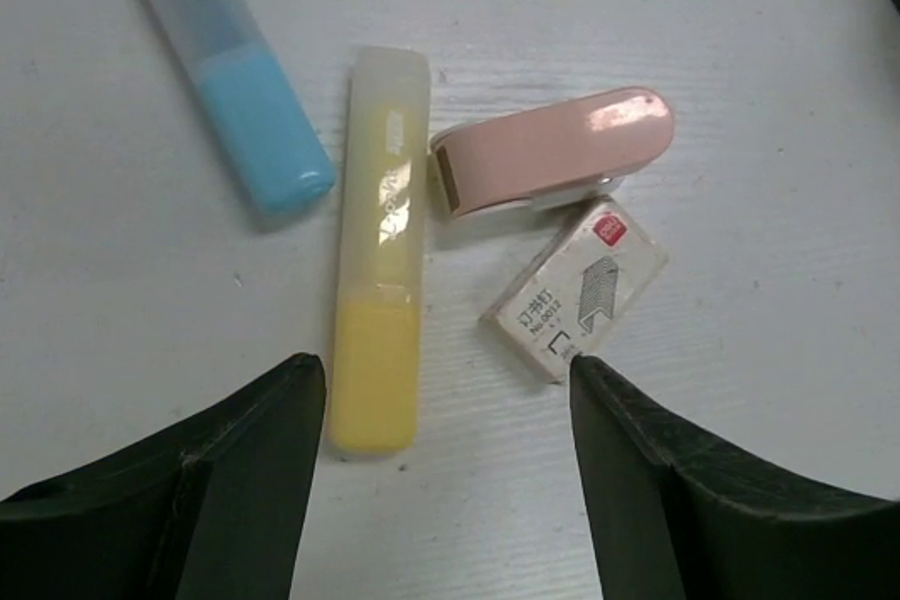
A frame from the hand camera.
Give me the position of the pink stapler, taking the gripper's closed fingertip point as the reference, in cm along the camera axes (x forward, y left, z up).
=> [3.0, -2.9, 5.4]
